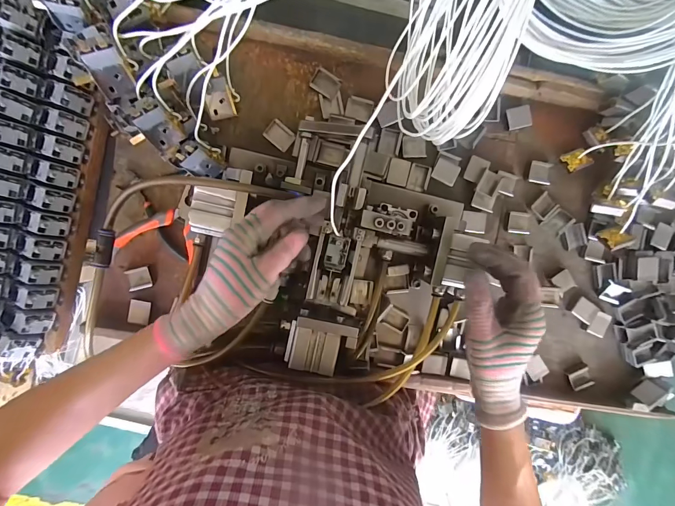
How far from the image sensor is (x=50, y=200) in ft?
1.243

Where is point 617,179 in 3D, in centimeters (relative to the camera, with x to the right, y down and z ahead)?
(34.2, -9.0, 42.4)

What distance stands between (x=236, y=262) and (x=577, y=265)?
0.447 meters

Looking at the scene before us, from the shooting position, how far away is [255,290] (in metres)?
0.287

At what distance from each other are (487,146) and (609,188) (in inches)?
6.19

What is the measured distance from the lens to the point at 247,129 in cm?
43.5

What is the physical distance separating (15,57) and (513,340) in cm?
56.5

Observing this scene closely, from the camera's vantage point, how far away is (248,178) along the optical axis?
351mm

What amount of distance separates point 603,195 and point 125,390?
1.876 feet

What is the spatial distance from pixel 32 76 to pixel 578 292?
70.5 centimetres

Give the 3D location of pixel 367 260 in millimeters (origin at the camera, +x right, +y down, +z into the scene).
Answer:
(39, 9, 442)

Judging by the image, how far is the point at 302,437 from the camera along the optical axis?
28.0cm

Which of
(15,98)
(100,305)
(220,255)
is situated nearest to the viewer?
(220,255)

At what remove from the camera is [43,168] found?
14.67 inches

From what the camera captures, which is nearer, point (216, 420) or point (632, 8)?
point (216, 420)

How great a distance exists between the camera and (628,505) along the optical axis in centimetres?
139.3

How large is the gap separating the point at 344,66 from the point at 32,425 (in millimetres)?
473

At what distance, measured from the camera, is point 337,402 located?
1.107 feet

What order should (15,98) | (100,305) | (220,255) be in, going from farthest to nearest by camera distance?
(100,305)
(15,98)
(220,255)

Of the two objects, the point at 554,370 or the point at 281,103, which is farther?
the point at 554,370

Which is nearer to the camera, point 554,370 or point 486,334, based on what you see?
point 486,334

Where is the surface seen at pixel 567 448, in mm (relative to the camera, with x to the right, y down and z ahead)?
(782, 666, 1183)

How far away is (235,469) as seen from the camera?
0.786 feet
